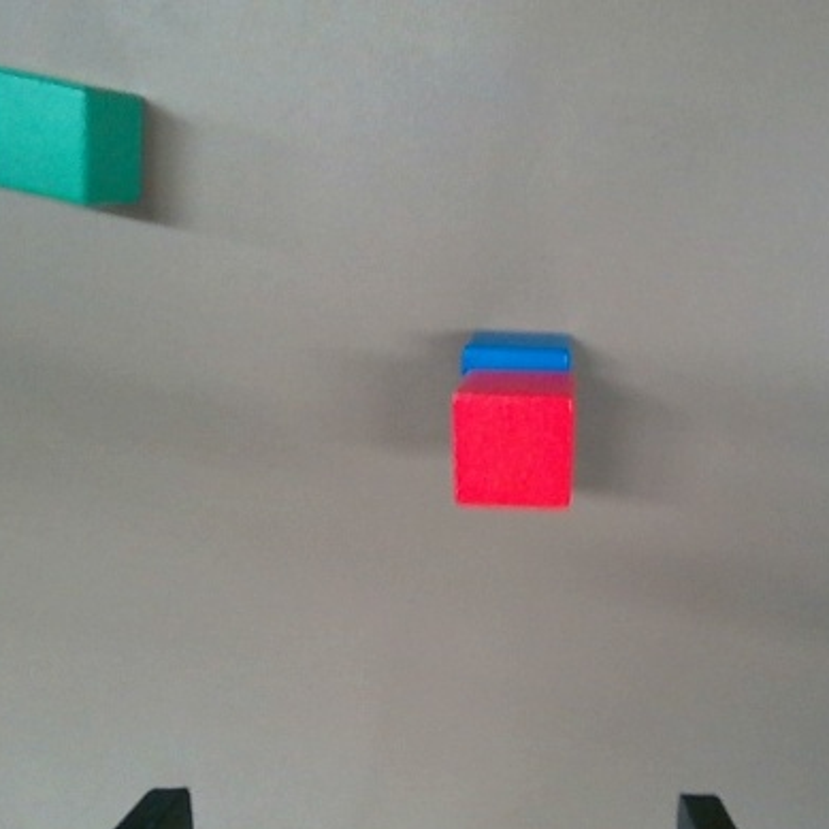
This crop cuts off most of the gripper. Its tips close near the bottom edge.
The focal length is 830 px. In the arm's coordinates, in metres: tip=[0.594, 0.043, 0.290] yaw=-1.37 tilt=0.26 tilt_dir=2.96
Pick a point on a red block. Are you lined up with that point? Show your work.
Red block: pixel (514, 416)
Where the gripper would land: (513, 493)
Error right in the picture ≈ 0.001 m
Error up in the picture ≈ 0.033 m
Picture right, in the arm's axes = (cos(yaw), sin(yaw)) = (cos(-1.37), sin(-1.37)) = (0.199, -0.980)
Picture up, in the arm's axes = (-sin(yaw), cos(yaw)) = (0.980, 0.199)
Move = error right · picture right + error up · picture up = 0.001 · (0.199, -0.980) + 0.033 · (0.980, 0.199) = (0.033, 0.006) m
New position = tip + move = (0.594, 0.043) + (0.033, 0.006) = (0.627, 0.049) m
Distance to move = √(0.033² + 0.006²) = 0.034 m
Lined up (within 0.02 m)? 0.034 ≥ 0.02, so no
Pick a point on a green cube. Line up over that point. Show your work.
Green cube: pixel (58, 139)
Where the gripper would land: (513, 493)
Error right in the picture ≈ -0.202 m
Error up in the picture ≈ 0.143 m
Picture right, in the arm's axes = (cos(yaw), sin(yaw)) = (cos(-1.37), sin(-1.37)) = (0.199, -0.980)
Picture up, in the arm's axes = (-sin(yaw), cos(yaw)) = (0.980, 0.199)
Move = error right · picture right + error up · picture up = -0.202 · (0.199, -0.980) + 0.143 · (0.980, 0.199) = (0.100, 0.226) m
New position = tip + move = (0.594, 0.043) + (0.100, 0.226) = (0.694, 0.269) m
Distance to move = √(0.100² + 0.226²) = 0.247 m
Already lined up (within 0.02 m)? 0.247 ≥ 0.02, so no
